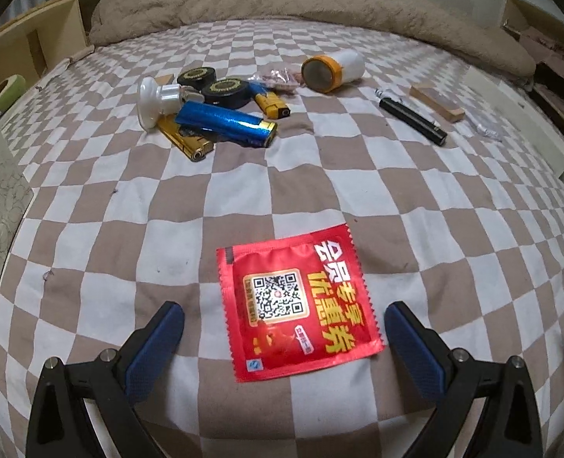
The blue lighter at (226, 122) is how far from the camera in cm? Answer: 16.5
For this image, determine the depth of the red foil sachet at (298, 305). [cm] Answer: 9.7
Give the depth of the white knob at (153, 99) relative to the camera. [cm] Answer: 16.2
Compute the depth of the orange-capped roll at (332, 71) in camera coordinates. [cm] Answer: 19.7
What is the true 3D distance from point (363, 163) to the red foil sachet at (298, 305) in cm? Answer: 11.2
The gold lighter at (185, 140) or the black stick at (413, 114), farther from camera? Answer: black stick
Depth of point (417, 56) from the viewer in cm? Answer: 41.1
